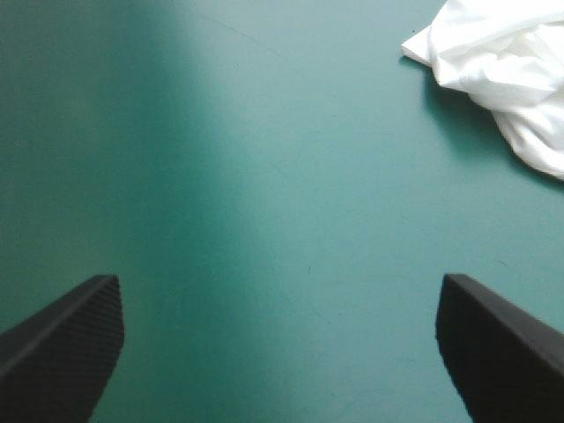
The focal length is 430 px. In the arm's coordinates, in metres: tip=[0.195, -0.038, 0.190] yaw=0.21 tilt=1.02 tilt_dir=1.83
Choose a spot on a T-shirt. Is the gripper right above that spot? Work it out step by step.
T-shirt: pixel (512, 79)
Going straight down, the gripper lands at: (304, 406)
Error right in the picture ≈ 0.157 m
Error up in the picture ≈ 0.197 m
Picture right, in the arm's axes = (cos(yaw), sin(yaw)) = (cos(0.21), sin(0.21)) = (0.978, 0.208)
Picture up, in the arm's axes = (-sin(yaw), cos(yaw)) = (-0.208, 0.978)
Move = error right × picture right + error up × picture up = 0.157 × (0.978, 0.208) + 0.197 × (-0.208, 0.978) = (0.113, 0.225) m
Target = tip + move = (0.195, -0.038) + (0.113, 0.225) = (0.308, 0.187) m
Distance to move = √(0.113² + 0.225²) = 0.252 m
Lined up (within 0.02 m)? 0.252 ≥ 0.02, so no
